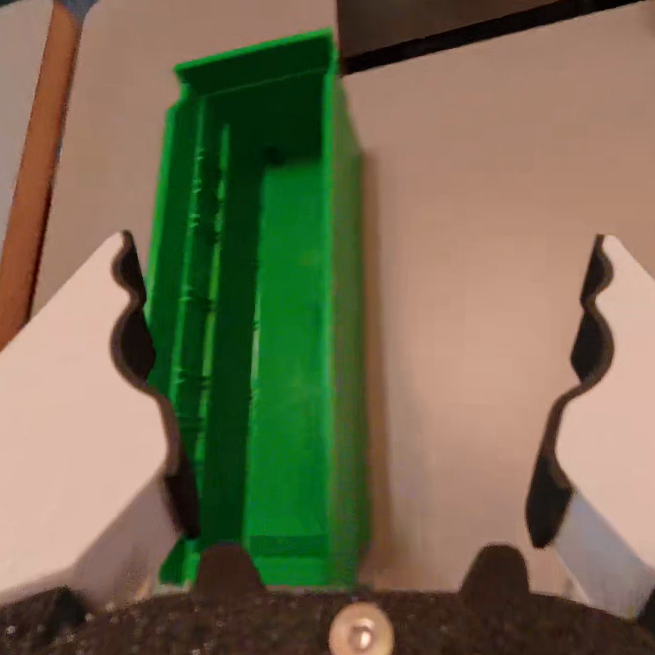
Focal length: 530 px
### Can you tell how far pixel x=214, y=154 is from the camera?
Depth: 34.4 cm.

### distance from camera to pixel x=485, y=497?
It's about 29.5 cm away.

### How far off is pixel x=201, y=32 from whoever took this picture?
47.0 cm, roughly.

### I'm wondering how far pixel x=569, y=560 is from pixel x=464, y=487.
approx 24.0 cm

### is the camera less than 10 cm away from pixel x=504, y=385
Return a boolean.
false

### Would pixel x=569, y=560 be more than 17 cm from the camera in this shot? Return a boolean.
false

